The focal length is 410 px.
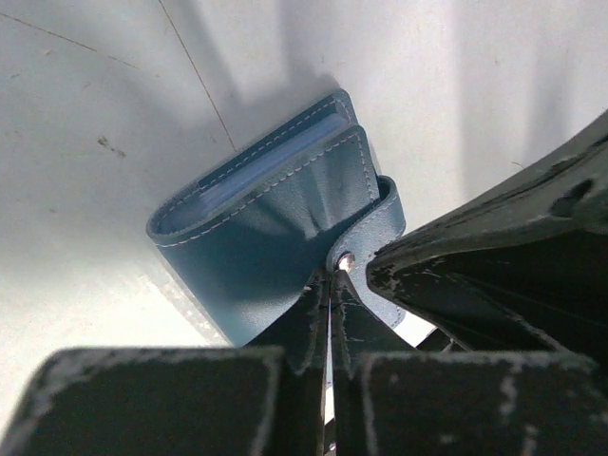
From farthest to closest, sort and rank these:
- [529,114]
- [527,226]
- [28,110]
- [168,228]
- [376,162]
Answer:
[529,114]
[376,162]
[168,228]
[28,110]
[527,226]

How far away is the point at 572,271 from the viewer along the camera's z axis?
0.258 feet

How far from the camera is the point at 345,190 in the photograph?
0.134 m

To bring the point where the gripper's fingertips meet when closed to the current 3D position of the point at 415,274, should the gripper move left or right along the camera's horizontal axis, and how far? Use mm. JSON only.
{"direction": "right", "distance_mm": 22}

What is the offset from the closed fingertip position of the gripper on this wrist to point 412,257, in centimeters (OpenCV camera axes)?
(2.1, -1.1, -3.5)

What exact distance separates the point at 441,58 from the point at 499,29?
3.6 centimetres

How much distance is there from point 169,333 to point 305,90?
94 mm

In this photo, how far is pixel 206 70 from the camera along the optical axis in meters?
0.114

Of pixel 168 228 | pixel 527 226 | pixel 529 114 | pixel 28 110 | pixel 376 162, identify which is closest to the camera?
pixel 527 226

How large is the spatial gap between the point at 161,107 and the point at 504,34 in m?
0.148

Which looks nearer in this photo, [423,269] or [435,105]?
[423,269]

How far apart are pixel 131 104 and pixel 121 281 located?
0.172 ft

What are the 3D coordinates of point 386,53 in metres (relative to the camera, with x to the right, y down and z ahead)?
(0.029, -0.062, 0.143)

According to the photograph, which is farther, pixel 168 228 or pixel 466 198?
pixel 466 198

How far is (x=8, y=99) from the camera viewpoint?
95mm

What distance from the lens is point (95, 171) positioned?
11.1cm

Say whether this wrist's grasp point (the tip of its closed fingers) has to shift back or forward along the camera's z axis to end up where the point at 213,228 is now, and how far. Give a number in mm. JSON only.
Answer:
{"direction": "back", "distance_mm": 33}

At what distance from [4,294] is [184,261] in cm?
4.6

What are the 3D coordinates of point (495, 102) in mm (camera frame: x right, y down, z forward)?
(91, -60, 187)

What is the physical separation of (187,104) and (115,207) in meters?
0.035

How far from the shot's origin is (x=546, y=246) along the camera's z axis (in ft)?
0.261

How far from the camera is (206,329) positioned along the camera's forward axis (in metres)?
0.152

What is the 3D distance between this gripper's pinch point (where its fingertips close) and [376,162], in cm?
5.1

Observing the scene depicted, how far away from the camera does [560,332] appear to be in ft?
0.287

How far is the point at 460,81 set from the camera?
0.168 m

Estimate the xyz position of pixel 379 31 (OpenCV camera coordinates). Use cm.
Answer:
(2.6, -6.7, 13.8)

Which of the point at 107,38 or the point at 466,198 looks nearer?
the point at 107,38
